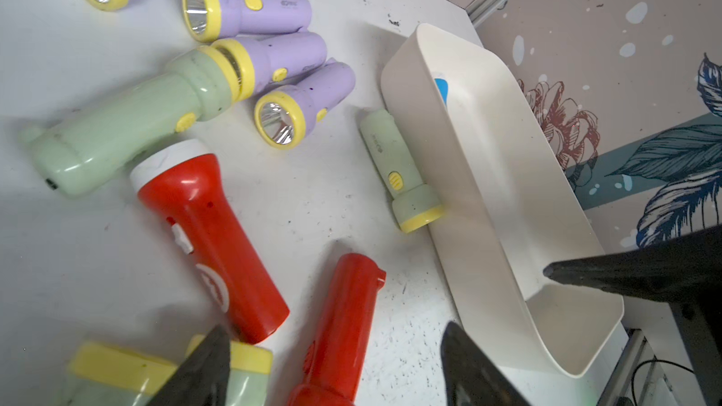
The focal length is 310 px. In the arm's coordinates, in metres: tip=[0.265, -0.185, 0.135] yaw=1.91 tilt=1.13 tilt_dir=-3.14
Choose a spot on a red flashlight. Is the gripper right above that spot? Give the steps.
Red flashlight: pixel (334, 347)
Going straight down, the gripper lands at: (240, 345)
Error right in the picture ≈ 0.065 m
Error up in the picture ≈ 0.000 m
Picture right, in the arm's axes = (cos(yaw), sin(yaw)) = (cos(1.91), sin(1.91)) = (-0.333, 0.943)
Picture up, in the arm's axes = (-sin(yaw), cos(yaw)) = (-0.943, -0.333)
Move = error right × picture right + error up × picture up = 0.065 × (-0.333, 0.943) + 0.000 × (-0.943, -0.333) = (-0.022, 0.061) m
Goal = tip + move = (0.265, -0.185) + (-0.022, 0.061) = (0.243, -0.124) m
Length of the move = √((-0.022)² + 0.061²) = 0.065 m
Lined up (within 0.02 m)? 0.065 ≥ 0.02, so no
